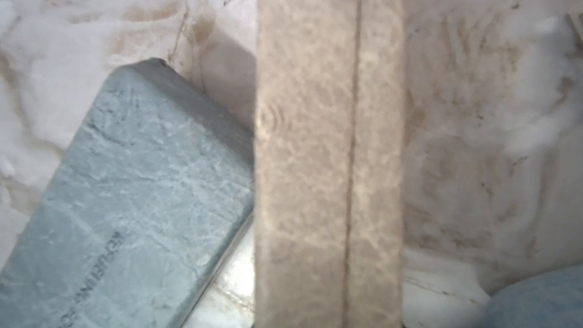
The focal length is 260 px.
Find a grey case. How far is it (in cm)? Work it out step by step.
Pixel: (140, 217)
Edge pixels: (35, 210), (197, 298)
Span in the image = √((197 - 35)² + (298 - 210)²) = 184 px
Real span ≈ 6.4 cm
Distance = focal length · real span / span in the image = 260 · 6.4 / 184 = 9.0 cm
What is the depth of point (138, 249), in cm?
9.1
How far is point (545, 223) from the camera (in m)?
0.109
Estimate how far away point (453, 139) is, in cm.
10.9
